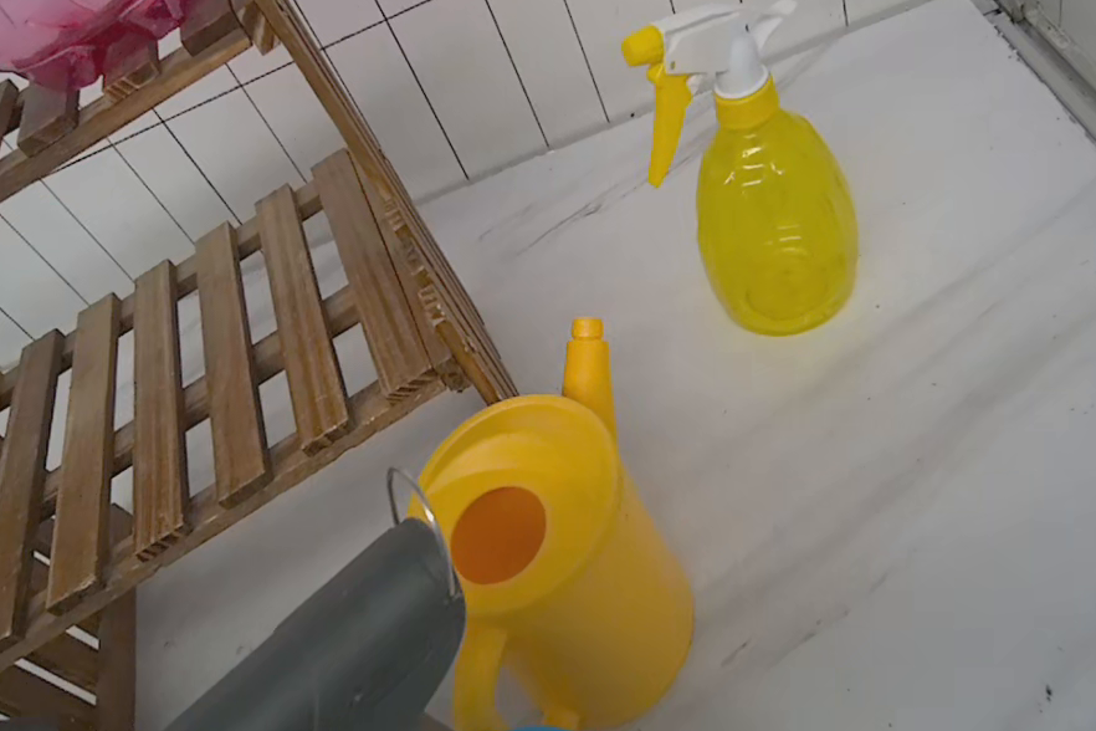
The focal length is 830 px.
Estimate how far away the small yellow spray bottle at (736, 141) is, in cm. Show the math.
True span ≈ 18.2 cm
Opposite edges: (697, 7), (792, 333)
Apparent span = √((792 - 697)² + (333 - 7)²) = 340 px
Depth = focal length × true span / apparent span = 830 × 18.2 / 340 = 44.4 cm
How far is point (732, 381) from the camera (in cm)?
48.6
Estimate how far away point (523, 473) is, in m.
0.335
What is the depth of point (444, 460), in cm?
36.0
